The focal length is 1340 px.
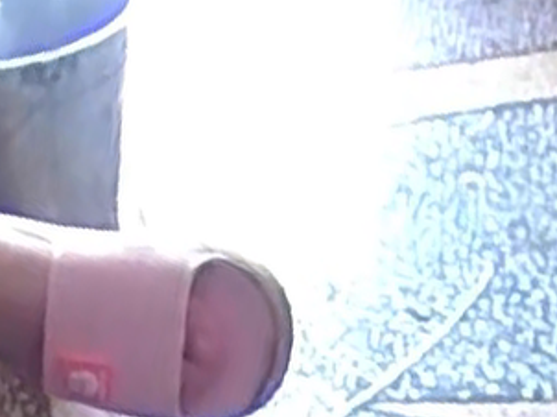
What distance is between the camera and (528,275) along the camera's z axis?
1.563m

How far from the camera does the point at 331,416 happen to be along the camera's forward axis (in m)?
1.364

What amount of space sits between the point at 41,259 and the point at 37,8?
2.674 ft

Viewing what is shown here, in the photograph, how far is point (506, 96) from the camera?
194.9 cm

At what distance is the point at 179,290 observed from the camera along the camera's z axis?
2.219 ft

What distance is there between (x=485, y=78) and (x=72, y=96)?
31.47 inches

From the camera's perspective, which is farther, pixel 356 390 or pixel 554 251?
pixel 554 251

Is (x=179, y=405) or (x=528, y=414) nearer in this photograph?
(x=179, y=405)

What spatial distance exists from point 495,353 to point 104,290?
0.832m

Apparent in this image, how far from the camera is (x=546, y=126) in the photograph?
1.863m

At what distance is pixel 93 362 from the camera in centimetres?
68.6

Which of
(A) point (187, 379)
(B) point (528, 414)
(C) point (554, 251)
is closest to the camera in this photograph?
(A) point (187, 379)

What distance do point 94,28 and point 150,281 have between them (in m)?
0.790

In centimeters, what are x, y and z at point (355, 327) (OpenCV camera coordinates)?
(8.3, 12.9, 147.1)

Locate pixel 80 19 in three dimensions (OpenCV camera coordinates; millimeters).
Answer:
(-215, -205, 1448)

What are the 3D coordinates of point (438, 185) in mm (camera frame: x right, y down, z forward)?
(206, -30, 1734)

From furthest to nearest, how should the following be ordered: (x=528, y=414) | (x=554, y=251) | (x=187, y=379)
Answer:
(x=554, y=251) > (x=528, y=414) > (x=187, y=379)

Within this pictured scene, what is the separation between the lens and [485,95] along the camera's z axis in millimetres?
1992

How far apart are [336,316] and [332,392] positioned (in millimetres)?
113

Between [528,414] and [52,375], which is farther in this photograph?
[528,414]

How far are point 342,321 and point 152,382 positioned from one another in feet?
2.584

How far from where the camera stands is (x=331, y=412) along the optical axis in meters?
1.367

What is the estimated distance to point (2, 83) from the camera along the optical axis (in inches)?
53.09
